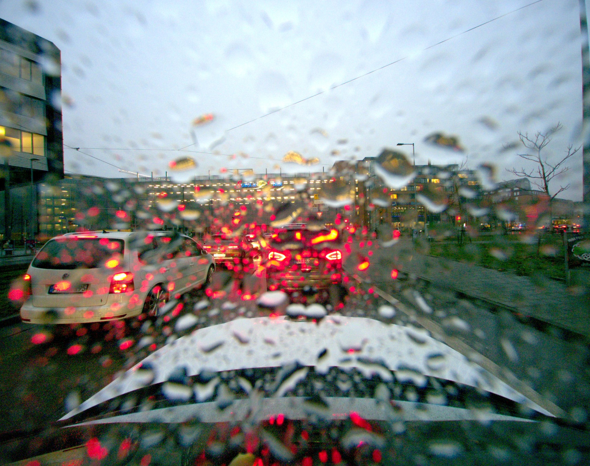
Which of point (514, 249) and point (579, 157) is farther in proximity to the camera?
point (514, 249)

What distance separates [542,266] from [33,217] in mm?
35380

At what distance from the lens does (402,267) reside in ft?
28.3

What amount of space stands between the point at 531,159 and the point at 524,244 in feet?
26.6

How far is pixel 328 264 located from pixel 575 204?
5.72 meters

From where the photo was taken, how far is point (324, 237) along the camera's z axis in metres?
4.90

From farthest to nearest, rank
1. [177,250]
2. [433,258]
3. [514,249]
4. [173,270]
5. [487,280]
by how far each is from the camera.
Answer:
[514,249] → [433,258] → [487,280] → [177,250] → [173,270]

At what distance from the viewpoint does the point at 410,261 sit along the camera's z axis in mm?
9683

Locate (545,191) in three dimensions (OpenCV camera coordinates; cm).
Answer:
(932, -152, 837)

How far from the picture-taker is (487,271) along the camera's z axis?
6910 millimetres

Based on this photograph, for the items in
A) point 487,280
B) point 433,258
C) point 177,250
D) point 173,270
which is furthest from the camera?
point 433,258

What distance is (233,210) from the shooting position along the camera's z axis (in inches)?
1012

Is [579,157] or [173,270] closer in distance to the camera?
[173,270]

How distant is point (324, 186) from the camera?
27.2 m

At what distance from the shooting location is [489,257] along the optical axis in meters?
9.30

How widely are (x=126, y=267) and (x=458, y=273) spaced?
28.1 feet

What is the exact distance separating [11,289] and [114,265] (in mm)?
5515

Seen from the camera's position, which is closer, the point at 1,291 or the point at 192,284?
the point at 192,284

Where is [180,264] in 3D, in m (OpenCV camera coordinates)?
(-2.58, 0.71, 4.81)

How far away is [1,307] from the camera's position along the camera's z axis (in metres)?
4.42

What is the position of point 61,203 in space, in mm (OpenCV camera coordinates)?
(-86073, -10193, 79839)

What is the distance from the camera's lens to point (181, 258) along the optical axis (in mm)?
4981

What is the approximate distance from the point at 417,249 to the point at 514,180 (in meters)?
5.74
